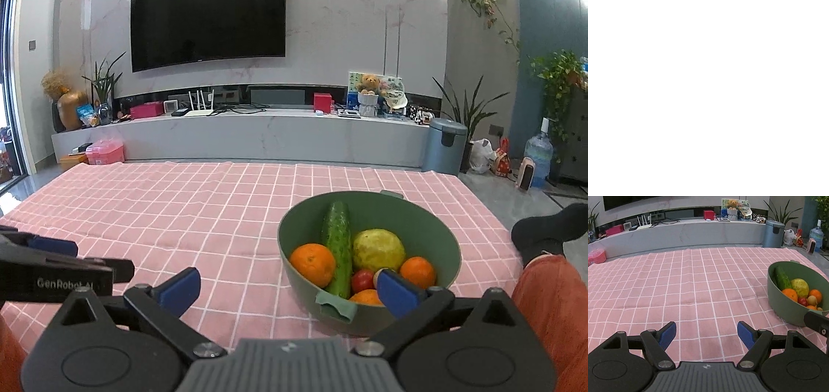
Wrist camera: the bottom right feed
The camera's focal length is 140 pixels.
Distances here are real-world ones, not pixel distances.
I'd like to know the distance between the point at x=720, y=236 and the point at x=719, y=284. Straight line: 58.4 inches.
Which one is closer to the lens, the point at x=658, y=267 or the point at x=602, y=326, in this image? The point at x=602, y=326.
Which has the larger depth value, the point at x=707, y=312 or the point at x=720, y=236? My answer is the point at x=720, y=236.
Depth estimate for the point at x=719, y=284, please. It's about 15.4 inches away.
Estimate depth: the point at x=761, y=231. About 65.8 inches.
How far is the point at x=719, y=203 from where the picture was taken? Somewhere near 63.6 inches.
